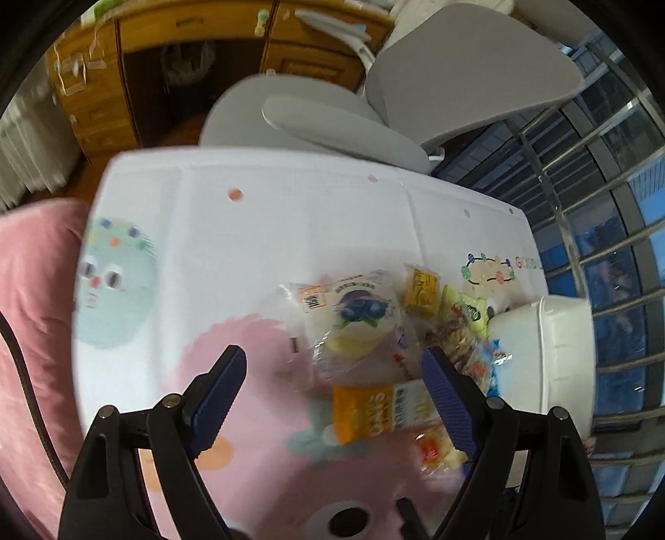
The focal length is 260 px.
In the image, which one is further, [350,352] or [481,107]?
[481,107]

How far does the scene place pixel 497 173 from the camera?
1.007 metres

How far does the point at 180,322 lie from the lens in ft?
0.557

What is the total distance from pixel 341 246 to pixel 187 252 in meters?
0.136

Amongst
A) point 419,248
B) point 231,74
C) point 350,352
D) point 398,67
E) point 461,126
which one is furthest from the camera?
point 231,74

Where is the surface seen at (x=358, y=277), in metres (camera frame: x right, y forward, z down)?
(0.022, 0.201, -0.004)

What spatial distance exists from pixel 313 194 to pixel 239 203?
0.071 meters

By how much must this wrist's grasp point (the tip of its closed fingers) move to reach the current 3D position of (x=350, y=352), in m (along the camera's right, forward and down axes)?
(0.013, 0.042, 0.014)

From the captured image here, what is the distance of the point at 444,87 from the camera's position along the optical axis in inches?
13.42

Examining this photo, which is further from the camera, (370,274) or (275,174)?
(275,174)

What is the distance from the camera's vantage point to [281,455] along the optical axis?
6.49 inches

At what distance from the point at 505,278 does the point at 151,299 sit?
417 millimetres

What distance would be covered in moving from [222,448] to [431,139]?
491 millimetres

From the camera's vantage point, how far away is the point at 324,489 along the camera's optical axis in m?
0.165

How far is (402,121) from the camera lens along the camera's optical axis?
1.422ft

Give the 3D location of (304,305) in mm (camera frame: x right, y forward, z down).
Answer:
(-19, 182, 17)

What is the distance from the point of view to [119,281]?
0.522ft

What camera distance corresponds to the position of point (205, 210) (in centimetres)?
19.9

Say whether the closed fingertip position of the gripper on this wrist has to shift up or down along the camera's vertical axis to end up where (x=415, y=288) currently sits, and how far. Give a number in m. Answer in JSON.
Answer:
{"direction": "up", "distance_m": 0.029}

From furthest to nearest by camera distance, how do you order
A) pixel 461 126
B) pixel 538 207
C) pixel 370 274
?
1. pixel 538 207
2. pixel 461 126
3. pixel 370 274

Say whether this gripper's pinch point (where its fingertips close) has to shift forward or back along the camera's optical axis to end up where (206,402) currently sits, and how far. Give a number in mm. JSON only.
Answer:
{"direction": "back", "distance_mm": 57}

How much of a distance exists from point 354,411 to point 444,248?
204mm

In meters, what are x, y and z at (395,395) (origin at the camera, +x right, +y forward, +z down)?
(0.051, 0.182, 0.089)

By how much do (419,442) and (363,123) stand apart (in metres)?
0.351

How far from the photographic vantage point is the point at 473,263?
0.287 m

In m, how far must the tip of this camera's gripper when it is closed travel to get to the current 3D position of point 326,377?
0.059

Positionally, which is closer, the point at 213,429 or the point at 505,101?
the point at 213,429
